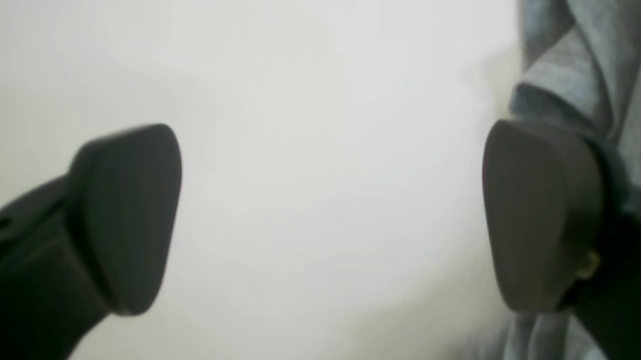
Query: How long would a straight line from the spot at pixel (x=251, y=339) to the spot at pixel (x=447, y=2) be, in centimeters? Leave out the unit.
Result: 19
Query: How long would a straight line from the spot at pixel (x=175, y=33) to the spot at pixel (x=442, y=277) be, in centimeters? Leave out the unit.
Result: 18
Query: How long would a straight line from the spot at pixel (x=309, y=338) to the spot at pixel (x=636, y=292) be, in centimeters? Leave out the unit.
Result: 17
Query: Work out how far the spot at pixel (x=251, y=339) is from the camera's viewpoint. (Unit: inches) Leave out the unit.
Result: 9
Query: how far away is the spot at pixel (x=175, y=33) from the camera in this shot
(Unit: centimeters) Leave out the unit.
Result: 23
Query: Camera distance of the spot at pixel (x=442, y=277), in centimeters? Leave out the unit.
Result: 20
